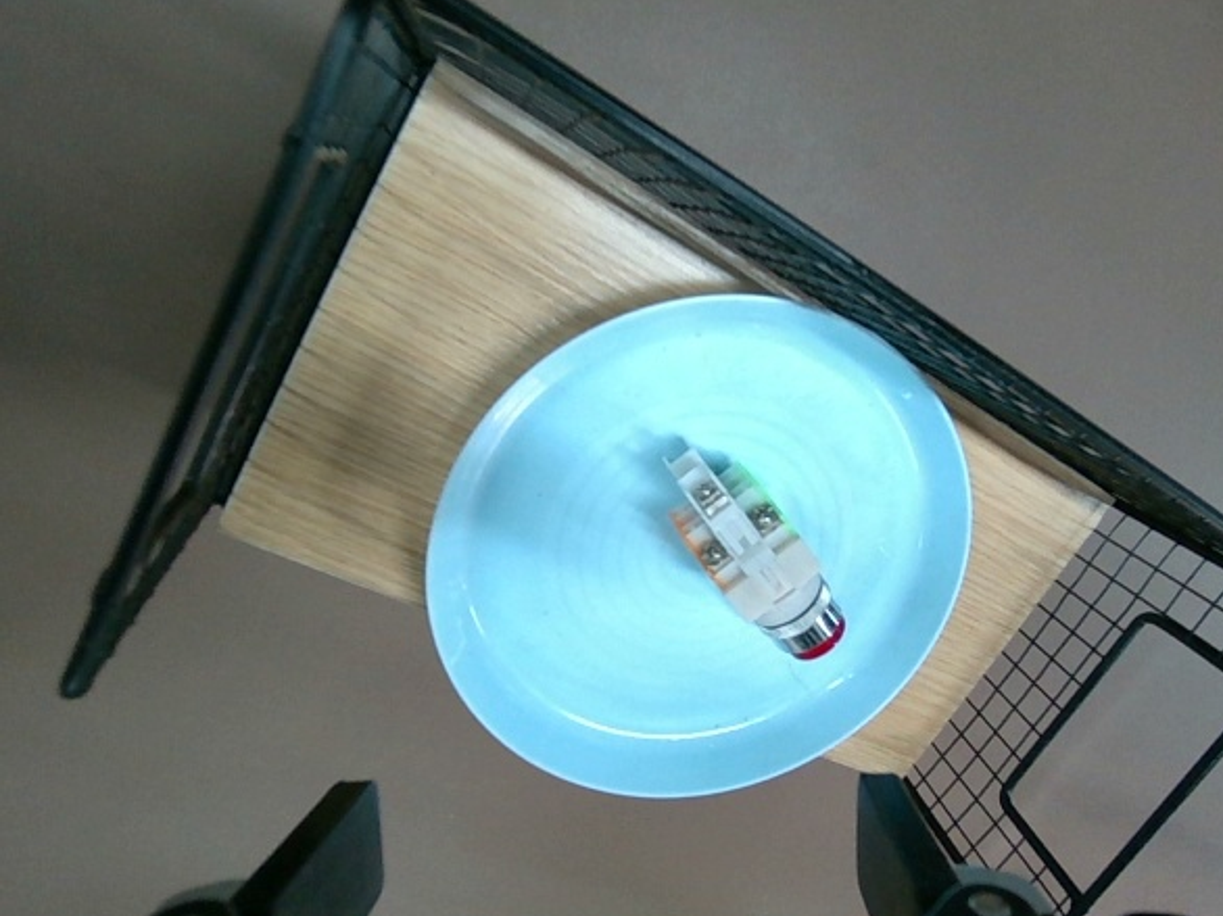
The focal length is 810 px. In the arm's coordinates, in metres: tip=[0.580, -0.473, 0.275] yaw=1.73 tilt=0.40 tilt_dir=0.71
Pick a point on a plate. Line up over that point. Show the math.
Plate: pixel (547, 608)
Where the gripper would land: (564, 533)
Gap right in the picture: about -0.008 m
Gap up in the picture: about -0.027 m
Picture right, in the arm's axes = (cos(yaw), sin(yaw)) = (cos(1.73), sin(1.73)) = (-0.159, 0.987)
Picture up, in the arm's axes = (-sin(yaw), cos(yaw)) = (-0.987, -0.159)
Move = gap right * picture right + gap up * picture up = -0.008 * (-0.159, 0.987) + (-0.027) * (-0.987, -0.159) = (0.028, -0.004) m
Target = tip + move = (0.580, -0.473) + (0.028, -0.004) = (0.608, -0.477) m
Length of the move = sqrt(0.028^2 + (-0.004)^2) = 0.028 m
Lined up before the move (within 0.02 m)? 0.028 >= 0.02, so no
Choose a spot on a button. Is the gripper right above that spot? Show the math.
Button: pixel (752, 558)
Where the gripper would land: (564, 533)
Gap right in the picture: about 0.054 m
Gap up in the picture: about 0.001 m
Picture right, in the arm's axes = (cos(yaw), sin(yaw)) = (cos(1.73), sin(1.73)) = (-0.159, 0.987)
Picture up, in the arm's axes = (-sin(yaw), cos(yaw)) = (-0.987, -0.159)
Move = gap right * picture right + gap up * picture up = 0.054 * (-0.159, 0.987) + 0.001 * (-0.987, -0.159) = (-0.010, 0.053) m
Target = tip + move = (0.580, -0.473) + (-0.010, 0.053) = (0.570, -0.420) m
Length of the move = sqrt((-0.010)^2 + 0.053^2) = 0.054 m
Lined up (within 0.02 m)? 0.054 >= 0.02, so no
